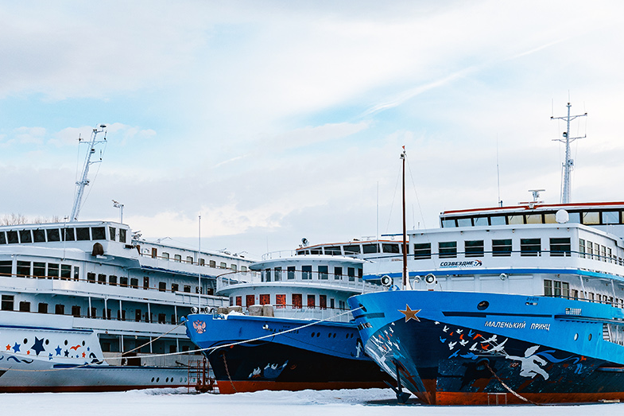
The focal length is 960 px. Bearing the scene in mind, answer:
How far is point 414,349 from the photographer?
1375 inches

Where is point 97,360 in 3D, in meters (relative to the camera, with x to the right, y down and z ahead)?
(-10.84, 7.69, 48.46)

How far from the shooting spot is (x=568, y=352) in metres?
35.6

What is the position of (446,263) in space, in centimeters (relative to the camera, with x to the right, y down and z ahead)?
(525, 216, 3803)

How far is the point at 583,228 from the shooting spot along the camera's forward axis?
38.0 metres

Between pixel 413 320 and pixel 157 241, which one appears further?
pixel 157 241

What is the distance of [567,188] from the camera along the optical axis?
5141 centimetres

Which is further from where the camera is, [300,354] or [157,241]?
[157,241]

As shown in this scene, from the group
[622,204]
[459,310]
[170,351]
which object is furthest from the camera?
[170,351]

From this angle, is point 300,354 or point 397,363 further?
point 300,354

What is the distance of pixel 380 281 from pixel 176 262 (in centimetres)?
1974

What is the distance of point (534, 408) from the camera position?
34278 millimetres

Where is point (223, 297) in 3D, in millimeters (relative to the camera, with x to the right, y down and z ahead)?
(-5042, 5099, 54801)

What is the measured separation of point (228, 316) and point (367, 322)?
991 centimetres

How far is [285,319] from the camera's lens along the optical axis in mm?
45647

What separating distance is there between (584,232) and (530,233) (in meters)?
2.14

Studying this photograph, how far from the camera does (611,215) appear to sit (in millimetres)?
45411

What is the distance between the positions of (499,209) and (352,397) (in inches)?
430

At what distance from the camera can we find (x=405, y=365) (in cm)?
3616

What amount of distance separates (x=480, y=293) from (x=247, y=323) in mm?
13554

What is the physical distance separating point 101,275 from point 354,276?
13671 millimetres

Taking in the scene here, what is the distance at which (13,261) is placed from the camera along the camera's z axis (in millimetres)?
47573

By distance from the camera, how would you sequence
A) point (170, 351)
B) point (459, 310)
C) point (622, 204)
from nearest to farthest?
point (459, 310)
point (622, 204)
point (170, 351)
